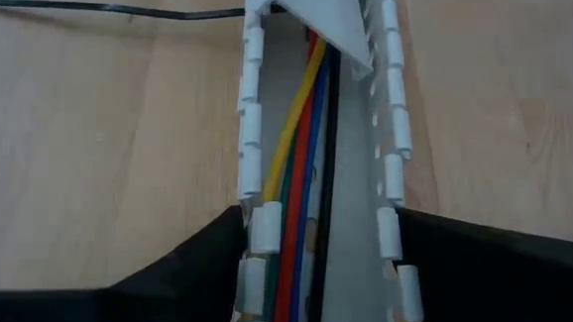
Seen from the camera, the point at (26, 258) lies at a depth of 11.6 centimetres.
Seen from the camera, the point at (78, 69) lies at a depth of 14.6 centimetres.
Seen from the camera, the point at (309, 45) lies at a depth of 13.8 centimetres.
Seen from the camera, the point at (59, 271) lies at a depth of 11.4 centimetres.
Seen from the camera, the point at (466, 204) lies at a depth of 12.0 centimetres.
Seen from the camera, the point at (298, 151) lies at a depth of 12.0 centimetres.
